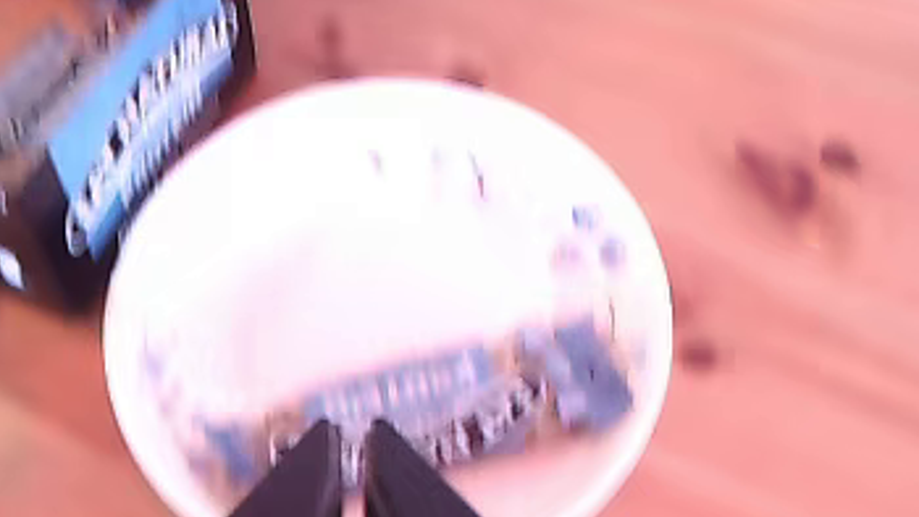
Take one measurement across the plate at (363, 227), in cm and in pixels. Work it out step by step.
True size ~ 19.4 cm
Edge pixels: (109, 291), (672, 335)
Apparent size = sqrt((672 - 109)**2 + (335 - 291)**2) = 565 px
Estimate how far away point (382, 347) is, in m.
0.43
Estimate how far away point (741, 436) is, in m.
0.41
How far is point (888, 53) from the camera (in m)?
0.50
